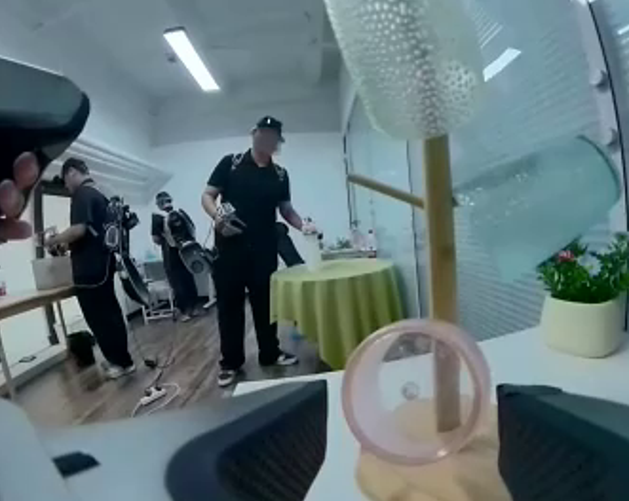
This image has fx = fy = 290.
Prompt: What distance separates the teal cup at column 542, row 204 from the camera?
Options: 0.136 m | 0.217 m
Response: 0.136 m

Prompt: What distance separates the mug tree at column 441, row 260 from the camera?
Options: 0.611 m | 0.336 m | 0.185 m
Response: 0.185 m

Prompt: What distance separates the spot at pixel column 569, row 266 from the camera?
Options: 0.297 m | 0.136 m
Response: 0.297 m

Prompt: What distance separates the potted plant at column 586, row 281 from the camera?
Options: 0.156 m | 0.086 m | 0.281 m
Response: 0.281 m

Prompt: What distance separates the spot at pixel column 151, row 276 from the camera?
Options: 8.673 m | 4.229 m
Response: 4.229 m

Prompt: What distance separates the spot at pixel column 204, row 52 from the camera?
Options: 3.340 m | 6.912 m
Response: 3.340 m

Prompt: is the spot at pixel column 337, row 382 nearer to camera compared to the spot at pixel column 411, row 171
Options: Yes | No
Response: Yes

